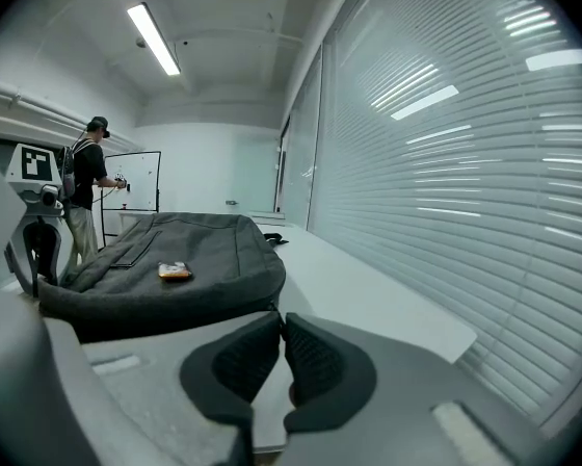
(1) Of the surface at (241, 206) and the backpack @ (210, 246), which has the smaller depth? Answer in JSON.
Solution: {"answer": "backpack @ (210, 246)"}
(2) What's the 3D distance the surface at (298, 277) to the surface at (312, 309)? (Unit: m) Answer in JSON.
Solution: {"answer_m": 0.101}
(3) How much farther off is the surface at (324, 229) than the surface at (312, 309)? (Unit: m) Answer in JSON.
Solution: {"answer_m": 0.586}
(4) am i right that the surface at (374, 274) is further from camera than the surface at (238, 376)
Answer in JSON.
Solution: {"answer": true}
